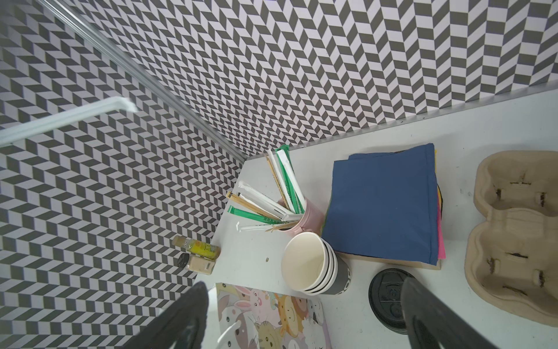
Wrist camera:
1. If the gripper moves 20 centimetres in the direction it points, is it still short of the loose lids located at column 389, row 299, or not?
no
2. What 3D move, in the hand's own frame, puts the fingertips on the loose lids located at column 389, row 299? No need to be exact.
right 6 inches, down 8 inches, forward 5 inches
